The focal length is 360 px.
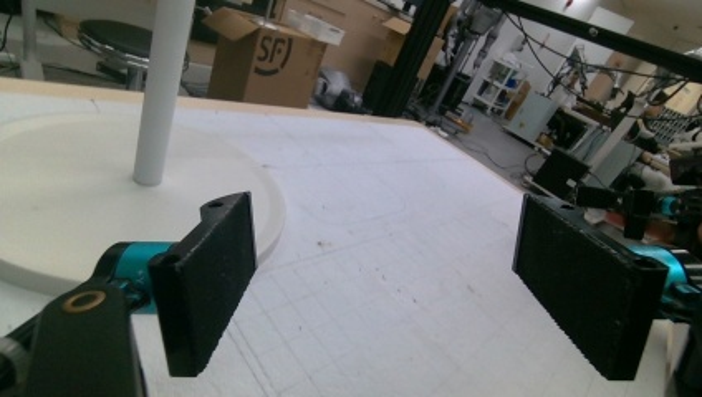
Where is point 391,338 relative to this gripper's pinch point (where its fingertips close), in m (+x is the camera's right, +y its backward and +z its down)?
(0.018, -0.131, 0.088)

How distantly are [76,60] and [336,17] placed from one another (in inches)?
74.67

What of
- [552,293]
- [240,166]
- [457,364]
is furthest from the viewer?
[240,166]

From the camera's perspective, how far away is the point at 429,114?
3828 millimetres

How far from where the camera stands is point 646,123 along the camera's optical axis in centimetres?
330.2

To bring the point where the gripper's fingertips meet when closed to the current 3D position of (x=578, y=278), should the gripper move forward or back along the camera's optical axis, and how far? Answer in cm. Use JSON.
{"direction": "back", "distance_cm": 3.7}

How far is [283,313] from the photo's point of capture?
0.227m

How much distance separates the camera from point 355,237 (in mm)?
330

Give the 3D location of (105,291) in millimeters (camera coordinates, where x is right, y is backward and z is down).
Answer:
(-42, -60, 16)

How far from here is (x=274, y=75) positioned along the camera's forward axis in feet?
6.153

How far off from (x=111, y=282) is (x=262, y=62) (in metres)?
1.882

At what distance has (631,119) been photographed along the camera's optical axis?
3.017 metres

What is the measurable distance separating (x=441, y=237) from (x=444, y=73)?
3844mm

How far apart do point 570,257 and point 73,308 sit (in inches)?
3.75

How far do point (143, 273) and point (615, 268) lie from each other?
0.091 m

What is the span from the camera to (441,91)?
3840 millimetres

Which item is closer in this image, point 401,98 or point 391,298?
point 391,298

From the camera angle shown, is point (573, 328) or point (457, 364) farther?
point (457, 364)

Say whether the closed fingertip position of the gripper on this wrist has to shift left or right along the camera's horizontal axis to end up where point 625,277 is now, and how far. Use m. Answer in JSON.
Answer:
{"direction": "right", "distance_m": 0.040}

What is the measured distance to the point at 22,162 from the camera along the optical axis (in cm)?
23.1

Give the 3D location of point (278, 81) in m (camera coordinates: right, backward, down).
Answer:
(-0.390, -1.933, -0.629)

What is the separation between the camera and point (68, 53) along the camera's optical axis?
1.841 meters

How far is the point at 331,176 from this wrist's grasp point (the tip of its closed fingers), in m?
0.304

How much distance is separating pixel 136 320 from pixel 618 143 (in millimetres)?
3834

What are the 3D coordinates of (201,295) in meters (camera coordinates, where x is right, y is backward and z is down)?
(-0.030, -0.071, 0.019)

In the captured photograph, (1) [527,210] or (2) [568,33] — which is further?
(2) [568,33]

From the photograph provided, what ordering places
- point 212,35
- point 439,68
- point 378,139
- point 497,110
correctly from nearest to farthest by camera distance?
point 378,139, point 212,35, point 439,68, point 497,110
